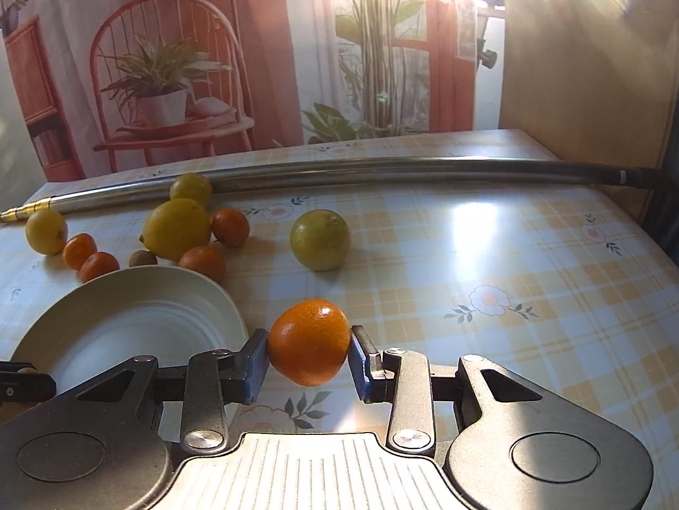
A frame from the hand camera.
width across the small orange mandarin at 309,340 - 3.0 cm
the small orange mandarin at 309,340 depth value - 12.5 cm
